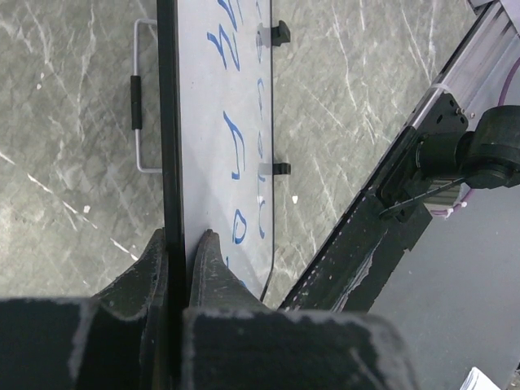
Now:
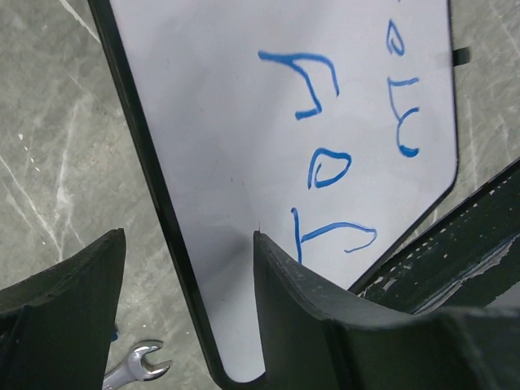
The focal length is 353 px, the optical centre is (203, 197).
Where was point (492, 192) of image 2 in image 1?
[349, 221]
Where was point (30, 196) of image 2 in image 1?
out of view
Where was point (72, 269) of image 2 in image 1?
on the gripper
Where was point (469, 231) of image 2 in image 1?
[342, 254]
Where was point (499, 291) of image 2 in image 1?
[374, 294]
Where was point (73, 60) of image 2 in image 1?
out of view
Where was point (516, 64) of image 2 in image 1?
[337, 128]
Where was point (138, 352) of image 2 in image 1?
out of view
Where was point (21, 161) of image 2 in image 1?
out of view
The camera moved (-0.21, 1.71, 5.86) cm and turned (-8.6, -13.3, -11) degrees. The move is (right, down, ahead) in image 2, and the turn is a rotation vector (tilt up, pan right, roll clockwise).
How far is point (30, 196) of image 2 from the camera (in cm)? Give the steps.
In image 1: out of view, so can't triangulate
Estimated depth ~ 30.3 cm
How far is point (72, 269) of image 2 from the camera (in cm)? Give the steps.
In image 1: it moves with the camera, so can't triangulate
Estimated depth ~ 9.9 cm
